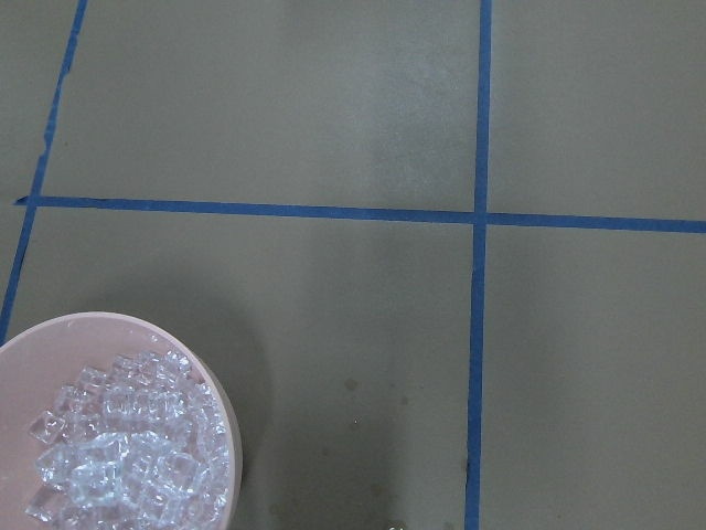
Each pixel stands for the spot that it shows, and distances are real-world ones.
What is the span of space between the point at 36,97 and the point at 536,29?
1.577 ft

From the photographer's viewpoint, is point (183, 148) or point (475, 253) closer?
point (475, 253)

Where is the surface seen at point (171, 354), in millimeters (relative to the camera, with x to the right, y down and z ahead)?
(-135, 68, 377)

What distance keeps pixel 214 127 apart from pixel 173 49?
3.88 inches

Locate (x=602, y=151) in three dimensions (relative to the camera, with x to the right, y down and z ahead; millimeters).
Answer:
(208, -93, 426)

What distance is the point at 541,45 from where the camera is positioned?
0.46 metres

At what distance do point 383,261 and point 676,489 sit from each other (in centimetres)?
26.9

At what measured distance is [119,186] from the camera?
1.529ft

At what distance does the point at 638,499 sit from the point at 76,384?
1.387ft

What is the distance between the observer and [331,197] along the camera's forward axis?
442 millimetres

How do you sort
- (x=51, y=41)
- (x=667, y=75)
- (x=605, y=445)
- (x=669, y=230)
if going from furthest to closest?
(x=51, y=41)
(x=667, y=75)
(x=669, y=230)
(x=605, y=445)

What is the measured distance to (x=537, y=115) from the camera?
0.44 meters

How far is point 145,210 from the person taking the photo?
458 mm

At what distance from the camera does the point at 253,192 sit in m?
0.45

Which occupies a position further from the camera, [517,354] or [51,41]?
[51,41]

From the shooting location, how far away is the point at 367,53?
1.549ft

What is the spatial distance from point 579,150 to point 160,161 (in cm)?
36.9

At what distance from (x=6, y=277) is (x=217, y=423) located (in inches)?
10.02

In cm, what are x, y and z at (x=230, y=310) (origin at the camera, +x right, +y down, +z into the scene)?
(-10.4, 4.0, 42.7)

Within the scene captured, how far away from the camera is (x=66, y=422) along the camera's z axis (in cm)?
38.3

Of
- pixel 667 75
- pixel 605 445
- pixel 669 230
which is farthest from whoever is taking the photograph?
pixel 667 75

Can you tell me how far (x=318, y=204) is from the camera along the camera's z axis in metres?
0.44

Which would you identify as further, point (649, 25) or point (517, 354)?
point (649, 25)
